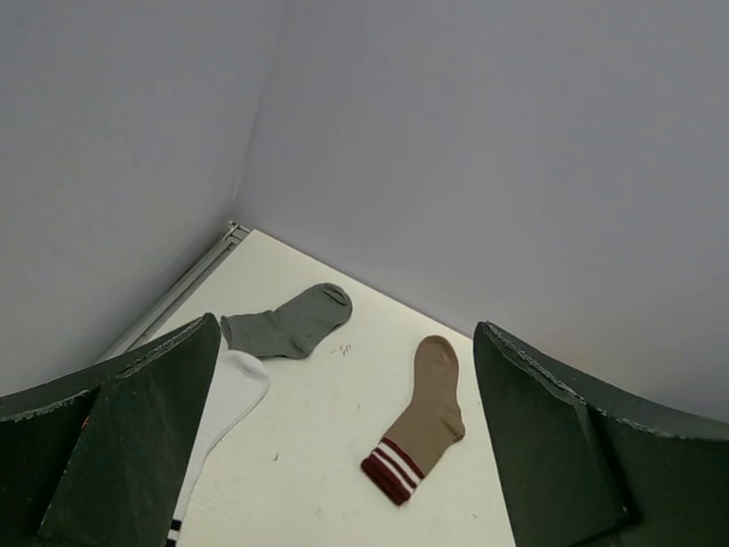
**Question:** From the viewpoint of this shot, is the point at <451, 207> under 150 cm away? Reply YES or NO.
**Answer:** YES

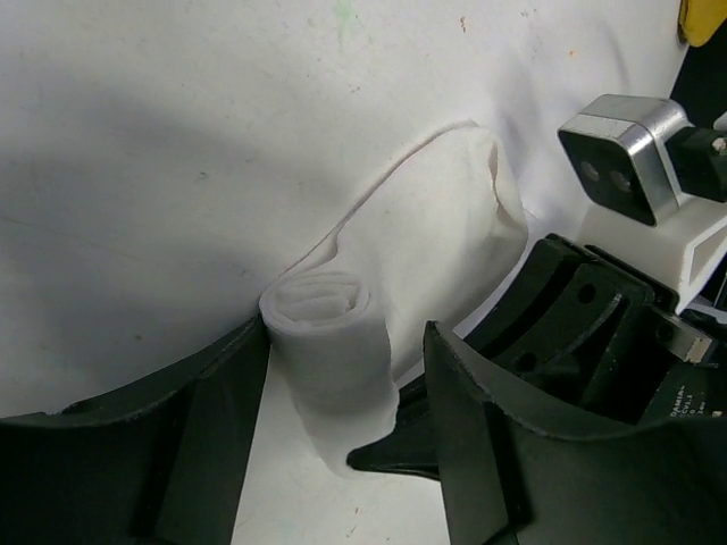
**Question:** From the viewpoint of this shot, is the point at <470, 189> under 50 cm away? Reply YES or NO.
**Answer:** YES

